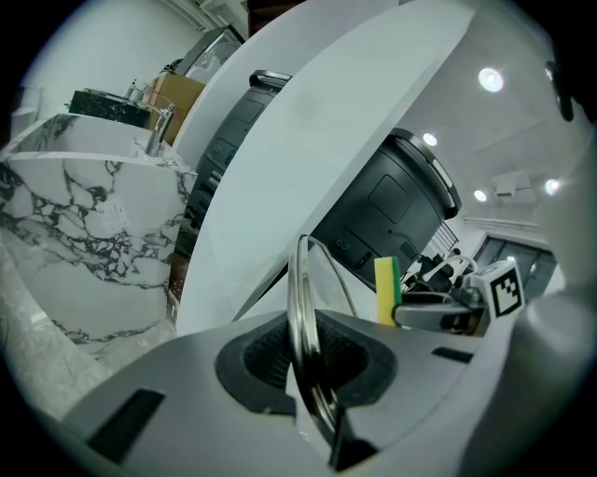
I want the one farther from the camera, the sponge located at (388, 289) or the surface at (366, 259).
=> Farther: the surface at (366, 259)
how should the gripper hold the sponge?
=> grip it gently by its sides so it doesn't get squashed too much.
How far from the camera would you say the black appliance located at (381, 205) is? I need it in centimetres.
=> Approximately 47.2 centimetres.
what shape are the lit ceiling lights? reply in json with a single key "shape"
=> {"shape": "round"}
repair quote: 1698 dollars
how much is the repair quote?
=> 1698 dollars
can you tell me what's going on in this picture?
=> it's a tilted fisheye view from a gripper in a bright room, with a marble-patterned basin on the left, dark machines in the middle and a sponge near the gripper.
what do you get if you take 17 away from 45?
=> 28
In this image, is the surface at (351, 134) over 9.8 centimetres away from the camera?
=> yes
